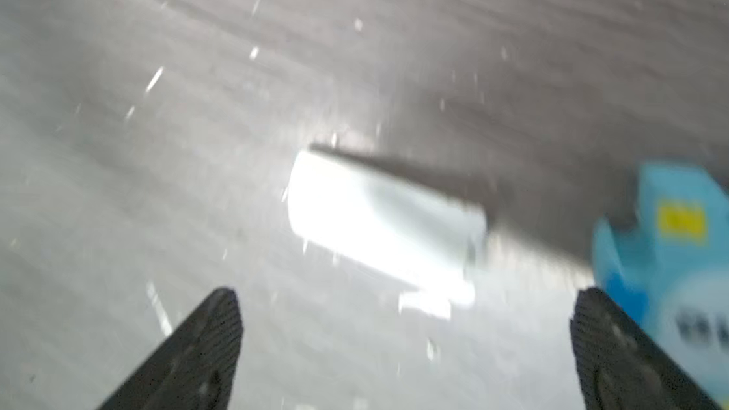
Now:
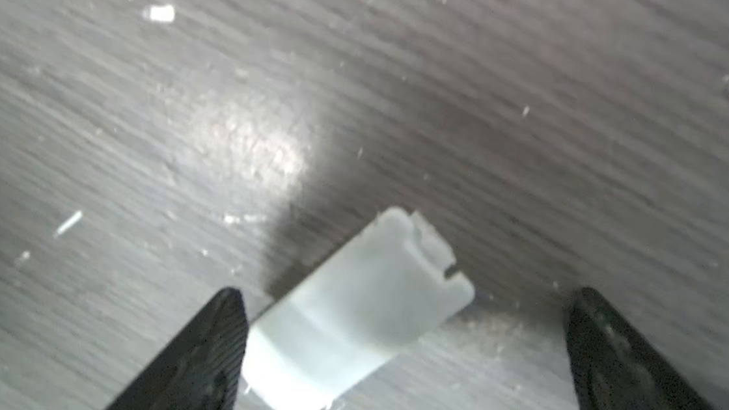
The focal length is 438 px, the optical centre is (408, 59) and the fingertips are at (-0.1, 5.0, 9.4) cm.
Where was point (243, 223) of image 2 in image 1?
[263, 54]
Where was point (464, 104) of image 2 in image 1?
out of view
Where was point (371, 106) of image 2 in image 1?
out of view
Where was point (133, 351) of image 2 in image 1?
[204, 175]
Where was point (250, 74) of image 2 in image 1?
out of view
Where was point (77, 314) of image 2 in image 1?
[167, 151]
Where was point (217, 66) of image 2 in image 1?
out of view
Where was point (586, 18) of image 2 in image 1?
out of view
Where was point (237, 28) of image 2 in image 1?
out of view
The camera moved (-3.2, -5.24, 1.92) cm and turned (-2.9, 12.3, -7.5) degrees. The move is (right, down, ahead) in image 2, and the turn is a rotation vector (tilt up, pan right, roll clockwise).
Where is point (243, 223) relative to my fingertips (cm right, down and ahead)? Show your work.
In image 1: (263, 54)
Lens distortion: small
Corrected for the turn = (263, 54) rotated by (2.9, -12.3, 7.5) degrees = (152, 3)
Parallax in y = 3 - 223 = -220 px
Pixels from centre = 3 - 59 = -56 px
Depth = (focal length * move down - pixels from centre * move ahead) / parallax = (438 * (-5.24) - (-56) * 1.92) / (-220) = (-2295.12 - (-107.52)) / (-220) = -2187.6 / (-220) = 9.9 cm
Right of the camera: about -3.7 cm
Down from the camera: about 3.5 cm
Offset = (right, down, depth) - fingertips = (-3.7, 3.5, 9.9) - (-0.1, 5.0, 9.4) = (-3.6, -1.5, 0.5) cm
Would the fingertips close on that exact spot? maybe
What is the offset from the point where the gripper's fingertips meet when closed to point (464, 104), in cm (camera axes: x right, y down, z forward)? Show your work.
In image 1: out of view, so can't triangulate
Estimated depth: about 9.3 cm
Right of the camera = (x - centre x) * depth / focal length = (464 - 408) * 9.3 / 438 = 1.2 cm
Down from the camera = (y - centre y) * depth / focal length = (104 - 59) * 9.3 / 438 = 1.0 cm
Offset = (right, down, depth) - fingertips = (1.2, 1.0, 9.3) - (-0.1, 5.0, 9.4) = (1.3, -4.0, -0.1) cm
Would the fingertips close on that exact spot? no
